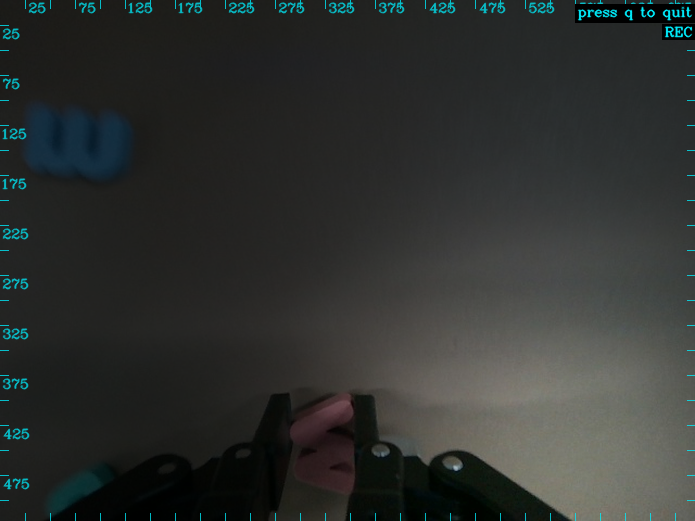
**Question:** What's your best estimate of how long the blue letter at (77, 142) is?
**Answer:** around 40 mm

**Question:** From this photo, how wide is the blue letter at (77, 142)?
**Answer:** around 26 mm

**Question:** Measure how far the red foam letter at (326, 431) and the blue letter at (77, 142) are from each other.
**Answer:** around 144 mm

